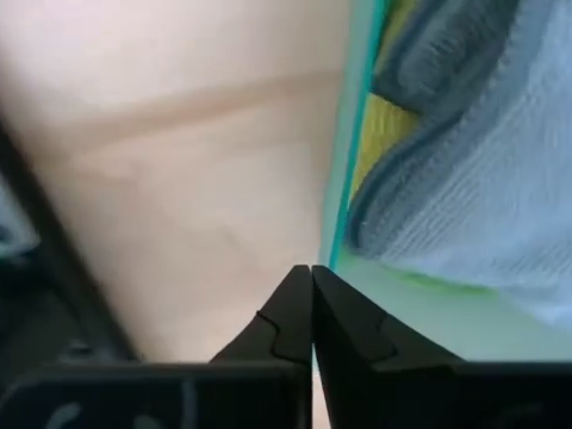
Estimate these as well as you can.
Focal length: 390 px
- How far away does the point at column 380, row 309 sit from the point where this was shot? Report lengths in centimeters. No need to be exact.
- Maybe 8 centimeters.
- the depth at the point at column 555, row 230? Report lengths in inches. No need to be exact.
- Looks like 6 inches.
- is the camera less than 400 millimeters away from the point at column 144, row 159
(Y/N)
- Y
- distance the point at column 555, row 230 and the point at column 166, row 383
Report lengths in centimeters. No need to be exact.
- My estimate is 18 centimeters.
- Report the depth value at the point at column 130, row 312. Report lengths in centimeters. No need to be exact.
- Around 20 centimeters.
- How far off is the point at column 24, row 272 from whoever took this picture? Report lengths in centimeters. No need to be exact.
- The camera is 16 centimeters from the point at column 24, row 272.
